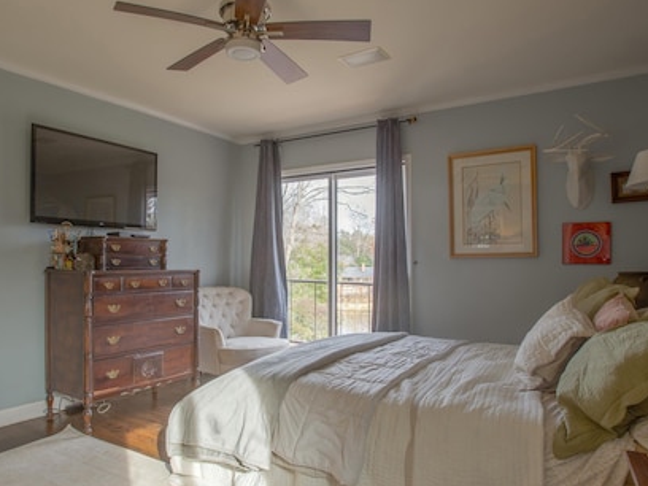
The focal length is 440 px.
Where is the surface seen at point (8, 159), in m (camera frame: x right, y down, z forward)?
(-2.27, -0.60, 2.99)

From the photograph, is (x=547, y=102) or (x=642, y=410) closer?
(x=642, y=410)

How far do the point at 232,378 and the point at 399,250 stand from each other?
241cm

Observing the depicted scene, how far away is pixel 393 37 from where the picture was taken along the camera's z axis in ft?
9.60

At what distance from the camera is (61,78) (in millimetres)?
3302

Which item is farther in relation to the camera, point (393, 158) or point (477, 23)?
point (393, 158)

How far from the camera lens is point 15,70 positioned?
3.06 m

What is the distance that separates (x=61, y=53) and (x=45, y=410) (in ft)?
8.49

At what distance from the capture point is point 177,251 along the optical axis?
14.3 ft

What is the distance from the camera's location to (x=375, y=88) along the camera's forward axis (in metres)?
3.76

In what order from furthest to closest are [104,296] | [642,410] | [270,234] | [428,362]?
[270,234] → [104,296] → [428,362] → [642,410]

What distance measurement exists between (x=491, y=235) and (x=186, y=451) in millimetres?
2982

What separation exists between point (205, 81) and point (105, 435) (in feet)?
8.87

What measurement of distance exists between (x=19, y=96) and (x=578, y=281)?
14.5 feet

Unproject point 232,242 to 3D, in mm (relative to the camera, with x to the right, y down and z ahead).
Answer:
(-1081, -1, 5081)

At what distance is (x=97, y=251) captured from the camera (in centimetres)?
305

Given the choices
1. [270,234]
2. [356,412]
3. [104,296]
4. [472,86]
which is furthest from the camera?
[270,234]

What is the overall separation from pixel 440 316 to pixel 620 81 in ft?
7.20

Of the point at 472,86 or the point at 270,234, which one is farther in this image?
the point at 270,234

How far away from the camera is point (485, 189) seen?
3.96 meters

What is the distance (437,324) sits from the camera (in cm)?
407

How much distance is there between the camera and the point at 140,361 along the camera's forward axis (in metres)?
3.12

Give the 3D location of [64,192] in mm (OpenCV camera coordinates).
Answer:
(-2007, -384, 3238)
